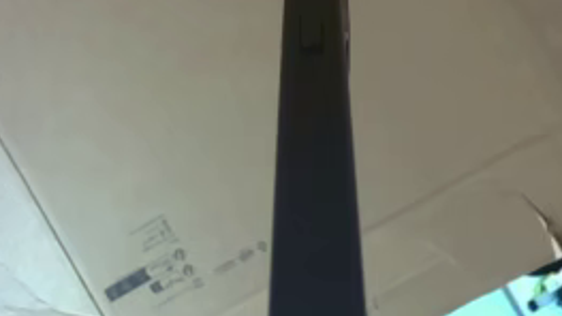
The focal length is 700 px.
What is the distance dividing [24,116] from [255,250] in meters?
0.367

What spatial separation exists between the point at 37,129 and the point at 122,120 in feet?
0.409

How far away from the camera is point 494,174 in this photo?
0.872 metres

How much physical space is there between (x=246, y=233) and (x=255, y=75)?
21.1 centimetres

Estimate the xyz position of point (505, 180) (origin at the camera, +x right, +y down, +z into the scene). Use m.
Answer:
(0.289, 0.029, 0.871)

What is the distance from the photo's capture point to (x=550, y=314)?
348.7 cm

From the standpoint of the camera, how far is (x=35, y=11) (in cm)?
96.6

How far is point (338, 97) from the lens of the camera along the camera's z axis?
105 millimetres

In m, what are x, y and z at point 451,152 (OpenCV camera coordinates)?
(0.221, -0.006, 0.878)

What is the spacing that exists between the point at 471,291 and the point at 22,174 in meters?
0.638

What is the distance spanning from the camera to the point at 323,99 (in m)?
0.104

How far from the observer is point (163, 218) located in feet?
3.157

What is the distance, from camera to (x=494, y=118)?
0.863 meters

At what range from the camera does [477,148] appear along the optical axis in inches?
34.32

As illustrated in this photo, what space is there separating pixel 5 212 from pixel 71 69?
0.747 ft

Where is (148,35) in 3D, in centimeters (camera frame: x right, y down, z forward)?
(-17.0, -15.9, 93.9)

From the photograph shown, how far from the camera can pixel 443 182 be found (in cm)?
88.5

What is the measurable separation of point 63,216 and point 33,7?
0.931ft
